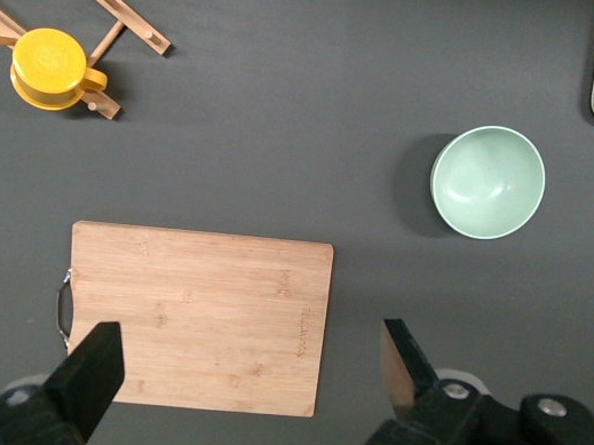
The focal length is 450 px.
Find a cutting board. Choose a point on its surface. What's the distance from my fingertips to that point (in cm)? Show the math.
Where the fingertips would meet: pixel (253, 348), depth ≈ 16.4 cm
Cutting board: pixel (221, 312), depth ≈ 57.4 cm
Forward = object depth − fingertip depth = 57.4 − 16.4 = 41.0 cm
Right of the fingertips ≈ -6.8 cm
Down from the fingertips ≈ 10.9 cm
Total distance = √(forward² + right² + down²) = √(41.0² + (-6.8)² + 10.9²) = 43.0 cm
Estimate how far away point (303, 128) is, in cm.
56.1
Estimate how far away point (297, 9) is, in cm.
54.3
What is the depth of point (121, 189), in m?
0.56
